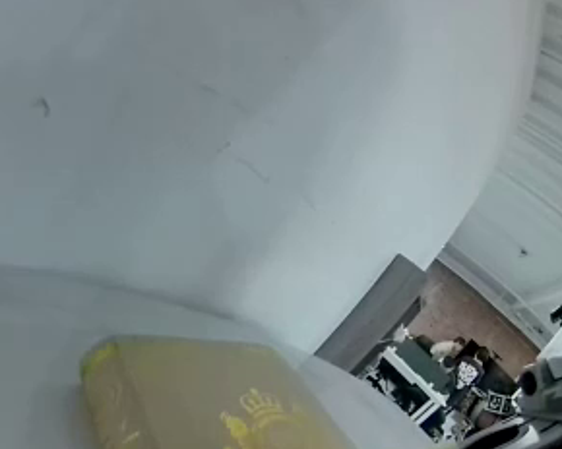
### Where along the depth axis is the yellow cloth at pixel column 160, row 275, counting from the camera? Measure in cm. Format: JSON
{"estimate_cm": null}

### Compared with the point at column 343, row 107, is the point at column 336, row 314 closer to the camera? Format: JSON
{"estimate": false}

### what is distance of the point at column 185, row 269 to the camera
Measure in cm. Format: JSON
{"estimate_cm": 31.7}

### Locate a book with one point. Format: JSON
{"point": [276, 430]}

